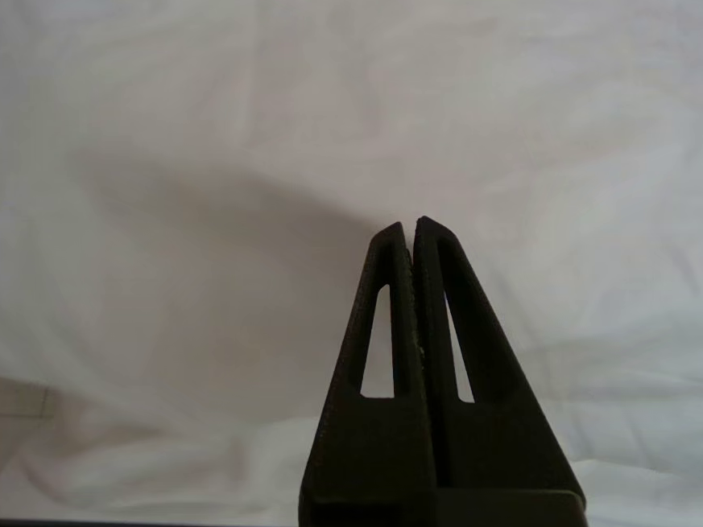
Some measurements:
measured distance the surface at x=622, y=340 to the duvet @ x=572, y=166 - 0.05 meters
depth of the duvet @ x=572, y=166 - 0.15 meters
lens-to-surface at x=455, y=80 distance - 0.15 meters
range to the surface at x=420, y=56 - 0.15 meters
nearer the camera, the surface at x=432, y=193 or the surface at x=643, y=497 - the surface at x=432, y=193
